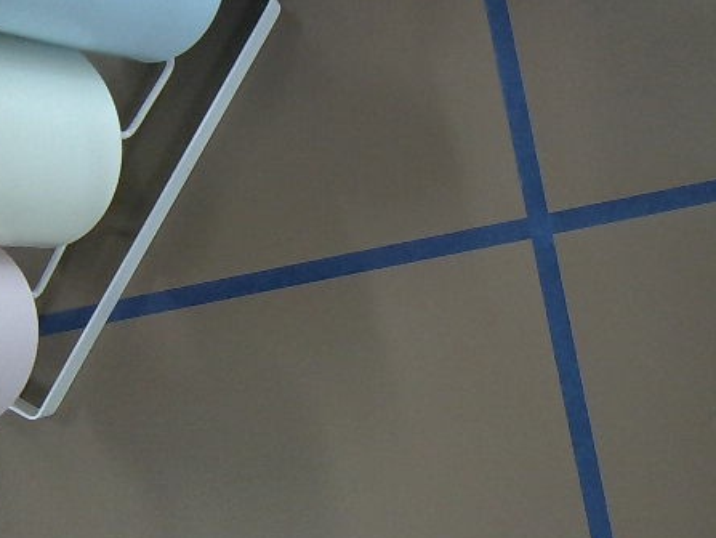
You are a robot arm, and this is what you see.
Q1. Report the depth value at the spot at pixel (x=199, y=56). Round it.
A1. 36cm, roughly.

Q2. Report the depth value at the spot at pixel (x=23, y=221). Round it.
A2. 25cm, roughly.

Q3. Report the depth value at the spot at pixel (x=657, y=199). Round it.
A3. 33cm, roughly.

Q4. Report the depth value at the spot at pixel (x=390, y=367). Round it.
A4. 34cm, roughly.

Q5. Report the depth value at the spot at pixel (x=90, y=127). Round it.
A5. 26cm, roughly.

